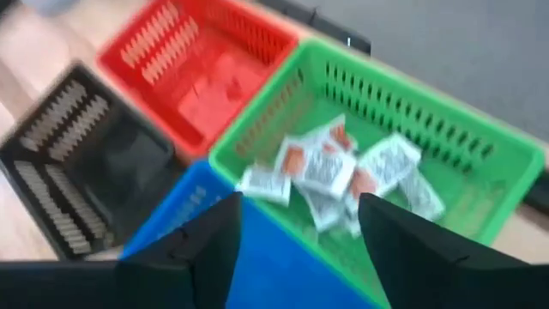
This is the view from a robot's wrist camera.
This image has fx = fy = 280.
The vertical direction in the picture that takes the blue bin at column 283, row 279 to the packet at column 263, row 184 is up.
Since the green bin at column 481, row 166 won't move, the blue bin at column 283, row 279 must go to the right in the image to meet it.
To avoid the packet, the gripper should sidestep right.
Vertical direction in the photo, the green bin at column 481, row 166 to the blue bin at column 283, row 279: down.
